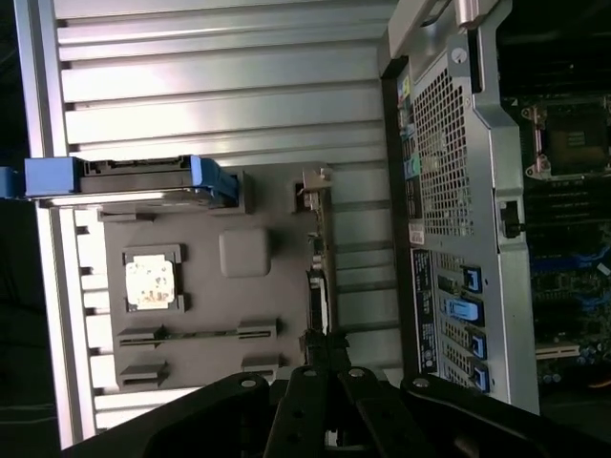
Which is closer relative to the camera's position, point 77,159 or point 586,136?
point 77,159

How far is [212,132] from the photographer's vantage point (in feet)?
1.194

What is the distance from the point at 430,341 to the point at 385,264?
0.083m

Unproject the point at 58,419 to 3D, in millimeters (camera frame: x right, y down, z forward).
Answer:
(-242, 183, 366)

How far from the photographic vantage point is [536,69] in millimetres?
349

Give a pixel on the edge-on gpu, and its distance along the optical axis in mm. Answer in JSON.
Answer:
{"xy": [319, 276], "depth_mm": 293}

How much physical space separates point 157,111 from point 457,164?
0.280 meters

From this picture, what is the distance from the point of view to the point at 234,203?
32.5 cm

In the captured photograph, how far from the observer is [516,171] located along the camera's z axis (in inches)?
7.91

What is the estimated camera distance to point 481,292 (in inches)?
8.79

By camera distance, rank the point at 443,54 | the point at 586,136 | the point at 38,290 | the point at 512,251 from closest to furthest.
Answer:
the point at 512,251 < the point at 443,54 < the point at 586,136 < the point at 38,290

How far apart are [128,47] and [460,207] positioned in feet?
1.110

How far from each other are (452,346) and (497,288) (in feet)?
0.453

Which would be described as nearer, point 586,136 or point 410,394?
point 410,394

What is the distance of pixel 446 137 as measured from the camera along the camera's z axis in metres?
0.255

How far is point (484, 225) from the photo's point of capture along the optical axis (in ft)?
0.703

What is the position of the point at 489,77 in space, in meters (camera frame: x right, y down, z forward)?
(0.106, -0.090, 0.215)

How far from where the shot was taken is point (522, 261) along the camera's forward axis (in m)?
0.202
